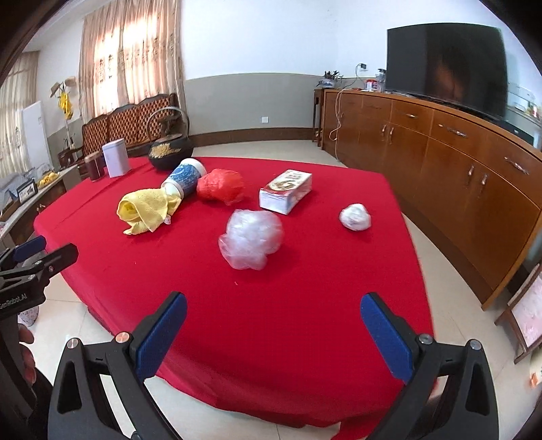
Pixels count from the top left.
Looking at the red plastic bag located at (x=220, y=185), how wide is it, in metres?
Looks like 0.055 metres.
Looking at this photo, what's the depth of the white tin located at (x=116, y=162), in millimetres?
Roughly 538 millimetres from the viewpoint.
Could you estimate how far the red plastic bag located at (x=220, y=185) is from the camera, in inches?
The camera is 12.9 inches from the red plastic bag located at (x=220, y=185).
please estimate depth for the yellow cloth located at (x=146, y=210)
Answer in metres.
Depth: 0.284 metres.
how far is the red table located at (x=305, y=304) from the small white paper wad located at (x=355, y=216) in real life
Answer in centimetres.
They're about 15.3 centimetres apart.
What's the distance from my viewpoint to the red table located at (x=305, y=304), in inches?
Depth: 8.0 inches.
